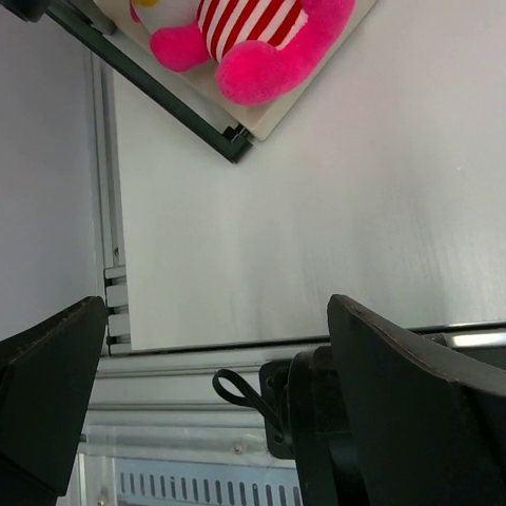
> How far past the fingertips, in the pointing direction, is the pink toy at (268, 44), in mm? A rough figure will do.
181 mm
> In the photo, does the pink toy at (268, 44) appear to the left of the hand? (Y/N)
N
